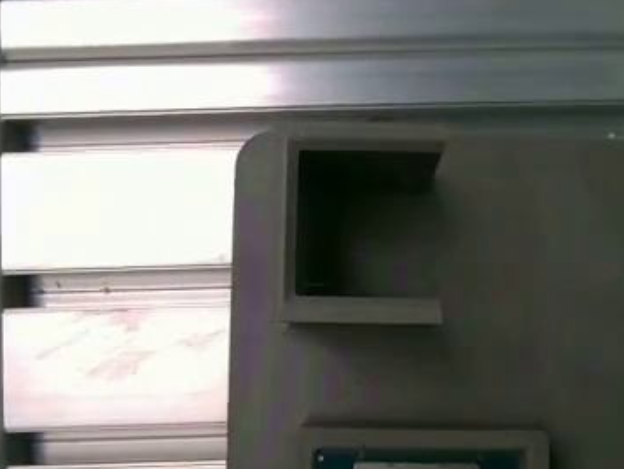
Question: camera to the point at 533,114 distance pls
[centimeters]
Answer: 17.9 cm

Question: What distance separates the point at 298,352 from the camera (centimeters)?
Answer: 16.9 cm

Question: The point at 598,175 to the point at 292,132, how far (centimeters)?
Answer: 8.2 cm

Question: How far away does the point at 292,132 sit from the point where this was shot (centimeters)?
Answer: 13.6 cm

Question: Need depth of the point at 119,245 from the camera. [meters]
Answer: 0.182 m

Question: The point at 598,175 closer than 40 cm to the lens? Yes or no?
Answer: yes

